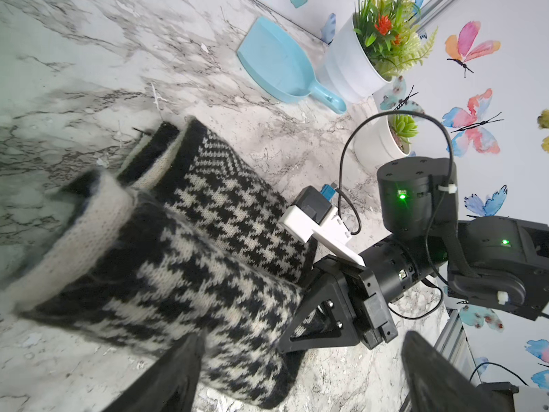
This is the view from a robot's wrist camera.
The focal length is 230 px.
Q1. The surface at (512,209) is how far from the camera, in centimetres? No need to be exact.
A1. 50cm

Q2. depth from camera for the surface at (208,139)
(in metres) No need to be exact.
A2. 0.27m

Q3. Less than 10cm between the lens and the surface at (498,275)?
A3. No

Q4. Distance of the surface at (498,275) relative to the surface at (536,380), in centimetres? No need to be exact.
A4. 63cm

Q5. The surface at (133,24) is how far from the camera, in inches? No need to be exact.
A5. 11in

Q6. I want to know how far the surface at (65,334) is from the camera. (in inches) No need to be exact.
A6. 7in

